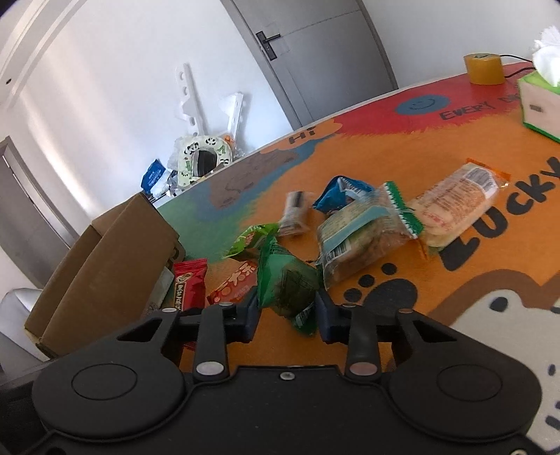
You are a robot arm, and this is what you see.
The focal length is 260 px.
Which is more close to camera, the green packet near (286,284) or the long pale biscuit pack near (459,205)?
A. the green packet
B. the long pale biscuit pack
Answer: A
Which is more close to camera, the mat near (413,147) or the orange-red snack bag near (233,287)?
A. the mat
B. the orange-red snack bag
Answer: B
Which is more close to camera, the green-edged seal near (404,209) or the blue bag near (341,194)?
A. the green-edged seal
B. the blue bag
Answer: A
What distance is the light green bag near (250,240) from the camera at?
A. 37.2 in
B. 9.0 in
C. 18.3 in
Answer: B
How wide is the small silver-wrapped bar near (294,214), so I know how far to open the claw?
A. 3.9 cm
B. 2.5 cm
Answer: B
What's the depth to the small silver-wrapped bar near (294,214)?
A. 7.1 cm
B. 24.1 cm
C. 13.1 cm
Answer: B
